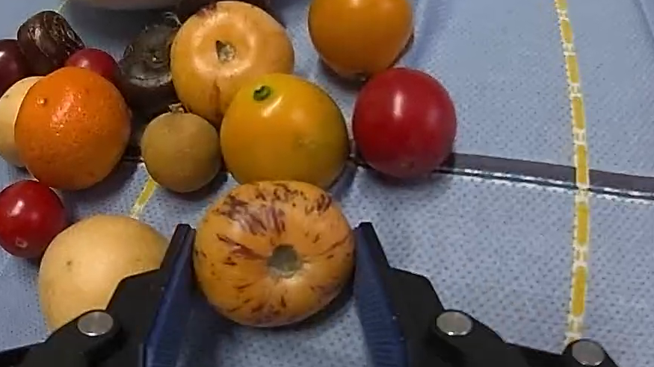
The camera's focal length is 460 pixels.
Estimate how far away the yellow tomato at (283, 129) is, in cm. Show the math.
True span ≈ 3.6 cm
Endpoints: (221, 126), (347, 133)
Apparent span = √((347 − 221)² + (133 − 126)²) = 126 px
Depth = focal length × true span / apparent span = 460 × 3.6 / 126 = 13.1 cm
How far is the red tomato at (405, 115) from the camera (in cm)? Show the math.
True span ≈ 3.1 cm
Endpoints: (393, 177), (415, 70)
Apparent span = √((415 − 393)² + (177 − 70)²) = 109 px
Depth = focal length × true span / apparent span = 460 × 3.1 / 109 = 13.1 cm
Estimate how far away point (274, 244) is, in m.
0.103
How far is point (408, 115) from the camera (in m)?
0.121
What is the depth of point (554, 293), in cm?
10.0
